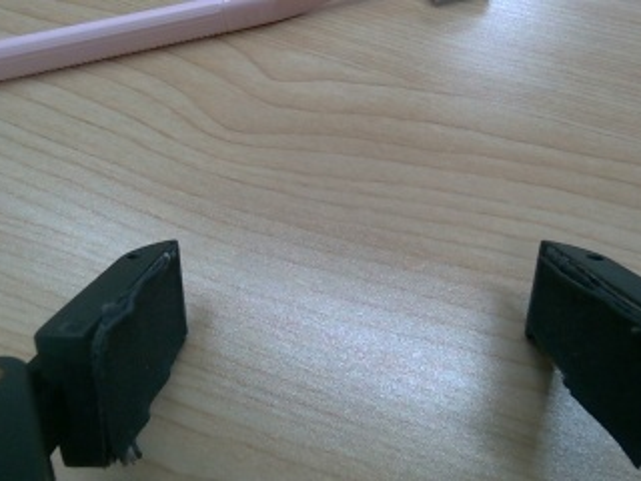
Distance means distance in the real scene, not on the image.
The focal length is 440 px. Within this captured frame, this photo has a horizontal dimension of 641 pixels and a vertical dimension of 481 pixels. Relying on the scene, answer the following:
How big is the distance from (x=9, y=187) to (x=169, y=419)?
84 mm

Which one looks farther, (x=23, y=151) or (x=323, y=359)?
(x=23, y=151)

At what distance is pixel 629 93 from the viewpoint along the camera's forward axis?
14.0 cm

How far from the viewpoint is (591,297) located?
71 millimetres

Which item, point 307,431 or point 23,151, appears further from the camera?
point 23,151

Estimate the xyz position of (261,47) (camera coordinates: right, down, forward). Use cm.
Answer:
(-2.0, -6.7, 15.1)

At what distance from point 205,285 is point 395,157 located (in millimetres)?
65

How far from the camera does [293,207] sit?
0.120m

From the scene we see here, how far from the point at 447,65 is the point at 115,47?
0.372 feet

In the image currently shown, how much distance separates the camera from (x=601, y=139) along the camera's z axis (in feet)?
0.430

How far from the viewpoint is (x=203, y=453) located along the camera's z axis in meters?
0.091

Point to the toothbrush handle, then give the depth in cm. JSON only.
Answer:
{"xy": [125, 35], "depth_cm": 14.7}

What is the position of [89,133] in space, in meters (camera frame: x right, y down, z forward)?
(-0.071, -0.033, 0.133)

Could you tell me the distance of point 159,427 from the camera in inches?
3.69

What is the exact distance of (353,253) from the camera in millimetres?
113

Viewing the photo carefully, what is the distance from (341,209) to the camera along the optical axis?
12.0 cm

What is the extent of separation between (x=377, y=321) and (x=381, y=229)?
0.025 metres

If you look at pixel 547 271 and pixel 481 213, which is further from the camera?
pixel 481 213
